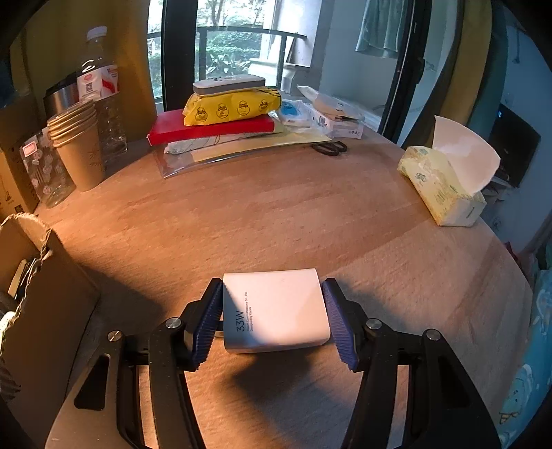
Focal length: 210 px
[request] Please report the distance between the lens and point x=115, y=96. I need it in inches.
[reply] 8.0in
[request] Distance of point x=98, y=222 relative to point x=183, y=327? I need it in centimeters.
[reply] 18.2cm
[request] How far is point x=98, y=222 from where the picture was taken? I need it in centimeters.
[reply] 17.0cm
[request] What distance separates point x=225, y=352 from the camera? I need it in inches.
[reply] 4.3in
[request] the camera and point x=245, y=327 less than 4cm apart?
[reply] No
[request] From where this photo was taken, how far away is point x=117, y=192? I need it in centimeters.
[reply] 20.4cm
